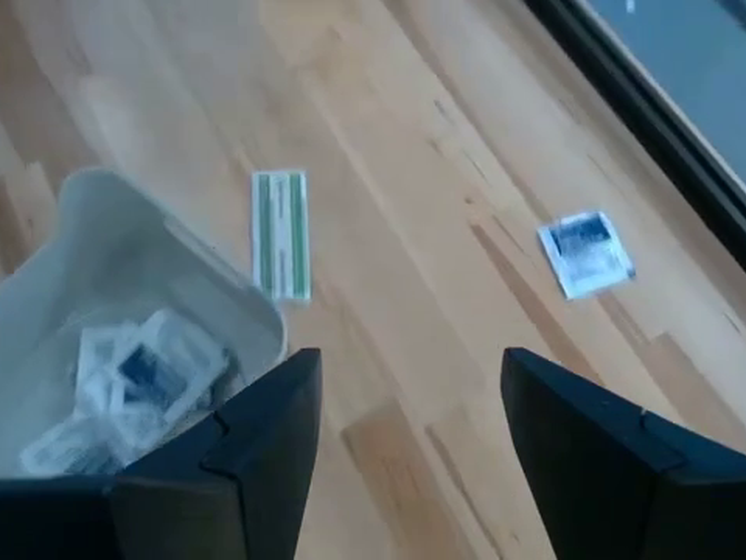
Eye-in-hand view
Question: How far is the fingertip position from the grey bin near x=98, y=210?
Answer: 22cm.

